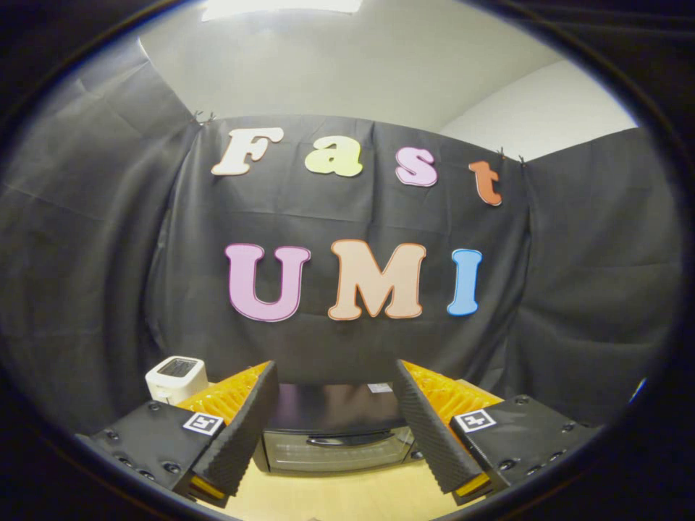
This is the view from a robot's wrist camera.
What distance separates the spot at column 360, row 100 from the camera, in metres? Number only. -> 1.615
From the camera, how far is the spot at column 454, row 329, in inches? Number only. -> 33.9
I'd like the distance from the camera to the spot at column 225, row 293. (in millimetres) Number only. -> 749
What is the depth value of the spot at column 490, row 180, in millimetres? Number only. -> 993
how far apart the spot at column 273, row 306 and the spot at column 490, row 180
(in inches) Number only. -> 47.5
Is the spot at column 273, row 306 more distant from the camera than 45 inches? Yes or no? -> no
